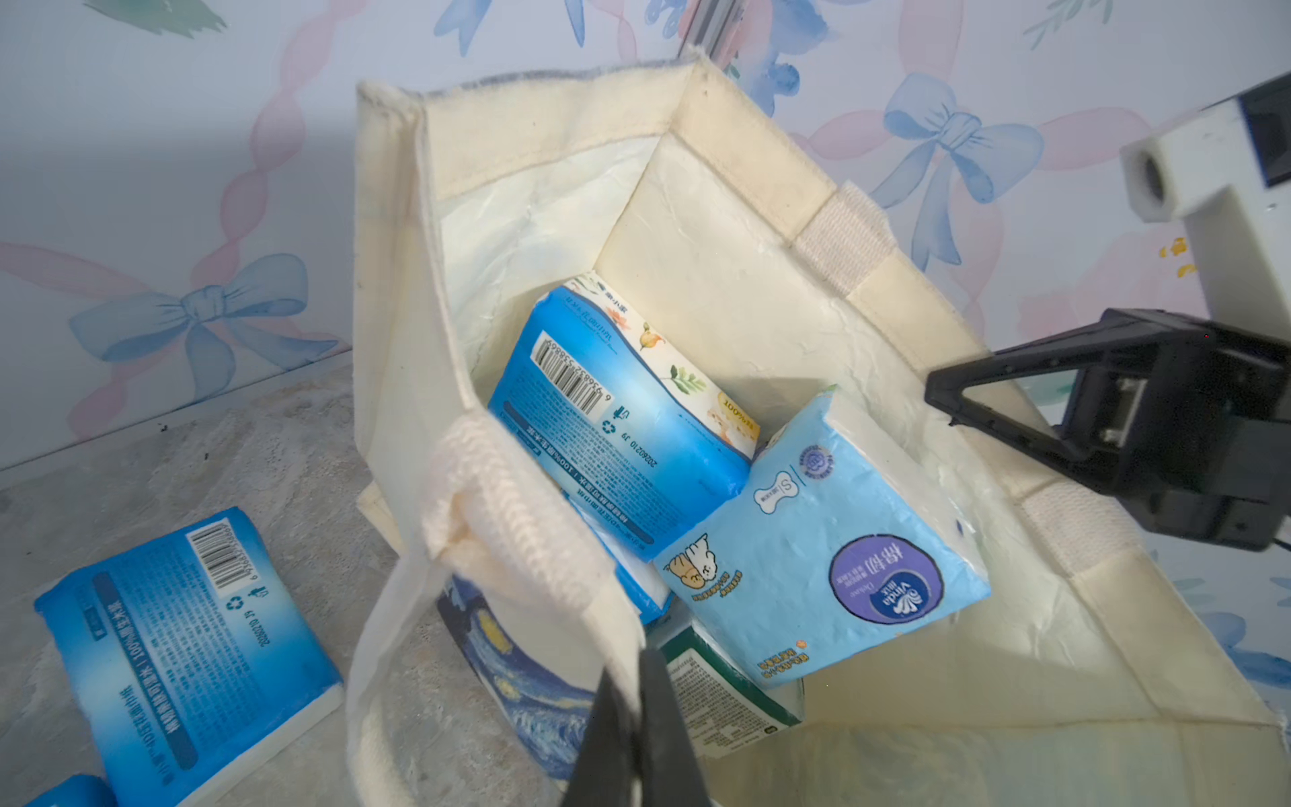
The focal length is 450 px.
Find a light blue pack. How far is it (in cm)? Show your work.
Location: (824, 558)
Opposite edges: (748, 478), (895, 637)
Apparent span = √((895 - 748)² + (637 - 478)²) = 217 px
Physical span ≈ 9.6 cm
Distance from the camera = focal length · physical span / apparent span = 450 · 9.6 / 217 = 19.9 cm
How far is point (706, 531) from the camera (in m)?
0.230
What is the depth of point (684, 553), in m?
0.238
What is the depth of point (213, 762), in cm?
22.6
